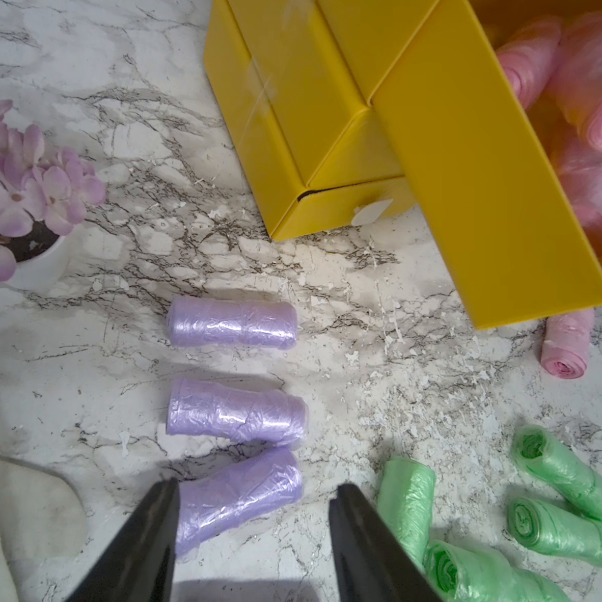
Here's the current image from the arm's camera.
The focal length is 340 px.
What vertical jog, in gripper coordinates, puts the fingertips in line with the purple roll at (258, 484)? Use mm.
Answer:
down by 119
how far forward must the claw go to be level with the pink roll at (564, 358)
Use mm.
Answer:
238
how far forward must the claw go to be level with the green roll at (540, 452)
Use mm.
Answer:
165
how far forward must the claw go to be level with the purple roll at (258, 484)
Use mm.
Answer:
92
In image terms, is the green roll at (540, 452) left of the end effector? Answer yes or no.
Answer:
No
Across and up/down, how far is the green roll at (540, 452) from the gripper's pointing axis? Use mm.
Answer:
right by 271; down by 174
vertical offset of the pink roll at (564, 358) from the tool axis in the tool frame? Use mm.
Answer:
down by 127
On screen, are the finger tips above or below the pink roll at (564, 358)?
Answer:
Below
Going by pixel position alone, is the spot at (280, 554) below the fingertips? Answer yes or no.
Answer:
Yes
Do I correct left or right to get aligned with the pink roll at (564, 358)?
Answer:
right
